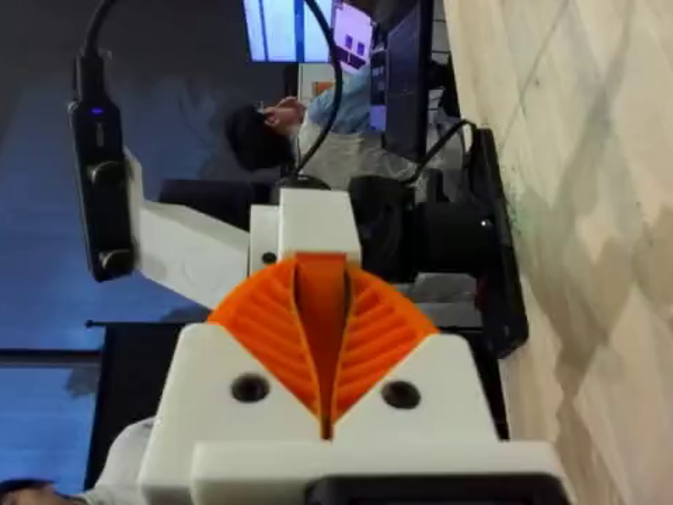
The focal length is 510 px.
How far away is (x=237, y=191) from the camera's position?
35.5cm

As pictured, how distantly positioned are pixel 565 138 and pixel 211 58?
2262 millimetres

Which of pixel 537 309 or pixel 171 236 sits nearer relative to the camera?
pixel 171 236

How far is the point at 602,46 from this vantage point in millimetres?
292

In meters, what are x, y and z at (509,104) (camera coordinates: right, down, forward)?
(0.142, -0.122, 0.425)

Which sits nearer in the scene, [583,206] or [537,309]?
[583,206]

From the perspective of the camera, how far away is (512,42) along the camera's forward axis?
1.379 ft

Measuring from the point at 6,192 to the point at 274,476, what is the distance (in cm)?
255.9

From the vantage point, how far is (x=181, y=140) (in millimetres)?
2326

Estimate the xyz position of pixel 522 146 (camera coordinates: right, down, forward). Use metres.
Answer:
(0.143, -0.082, 0.401)

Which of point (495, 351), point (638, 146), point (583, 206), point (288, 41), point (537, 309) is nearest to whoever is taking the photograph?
point (638, 146)

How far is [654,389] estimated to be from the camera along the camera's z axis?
24.6cm

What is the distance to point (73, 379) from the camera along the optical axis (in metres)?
2.279

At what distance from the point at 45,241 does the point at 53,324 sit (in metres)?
0.379

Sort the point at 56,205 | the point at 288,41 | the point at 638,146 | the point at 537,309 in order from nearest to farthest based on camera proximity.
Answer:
1. the point at 638,146
2. the point at 537,309
3. the point at 288,41
4. the point at 56,205

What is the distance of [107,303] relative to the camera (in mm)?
2307

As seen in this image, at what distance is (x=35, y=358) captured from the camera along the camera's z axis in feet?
7.442

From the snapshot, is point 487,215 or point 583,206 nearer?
point 583,206

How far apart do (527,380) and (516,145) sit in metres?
0.181

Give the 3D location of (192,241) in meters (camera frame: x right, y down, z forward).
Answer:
(-0.087, -0.006, 0.307)

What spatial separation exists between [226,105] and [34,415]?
64.16 inches

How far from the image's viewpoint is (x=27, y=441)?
217.6 centimetres

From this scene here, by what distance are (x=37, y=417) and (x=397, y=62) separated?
2.208 metres
